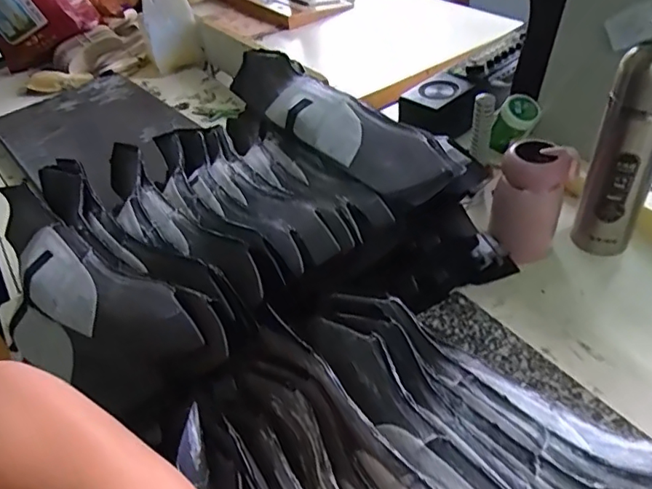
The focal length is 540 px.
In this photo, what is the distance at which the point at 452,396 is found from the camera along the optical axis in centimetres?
39.7

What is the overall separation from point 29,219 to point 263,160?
10.18 inches

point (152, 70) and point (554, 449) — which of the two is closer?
point (554, 449)

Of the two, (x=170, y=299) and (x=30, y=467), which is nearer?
(x=30, y=467)

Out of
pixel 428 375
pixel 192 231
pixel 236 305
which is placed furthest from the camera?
pixel 192 231

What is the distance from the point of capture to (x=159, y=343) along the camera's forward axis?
47.1 cm

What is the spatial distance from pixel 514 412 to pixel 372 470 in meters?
0.110

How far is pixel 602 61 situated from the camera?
0.708 meters

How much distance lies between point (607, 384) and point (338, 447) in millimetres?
308

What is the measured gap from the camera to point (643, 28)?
0.644 meters

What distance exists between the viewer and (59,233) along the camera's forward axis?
0.503 m

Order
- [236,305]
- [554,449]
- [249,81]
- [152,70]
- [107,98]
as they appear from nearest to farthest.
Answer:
[554,449] < [236,305] < [249,81] < [107,98] < [152,70]

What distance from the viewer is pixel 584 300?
0.646 m

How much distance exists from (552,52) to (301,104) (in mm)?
409

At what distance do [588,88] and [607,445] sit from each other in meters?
0.505

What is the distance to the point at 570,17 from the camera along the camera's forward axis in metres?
0.743

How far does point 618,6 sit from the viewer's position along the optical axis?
2.250 feet

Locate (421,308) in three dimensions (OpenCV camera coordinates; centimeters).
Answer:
(10.0, 6.7, 57.9)

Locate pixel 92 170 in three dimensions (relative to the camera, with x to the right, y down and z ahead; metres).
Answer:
(-0.445, -0.141, 1.009)

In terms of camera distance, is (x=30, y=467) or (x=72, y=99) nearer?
(x=30, y=467)

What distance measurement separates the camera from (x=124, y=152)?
2.063 ft

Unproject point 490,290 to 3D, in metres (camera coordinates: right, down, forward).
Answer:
(0.184, 0.052, 0.622)

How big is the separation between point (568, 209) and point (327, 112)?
355 millimetres
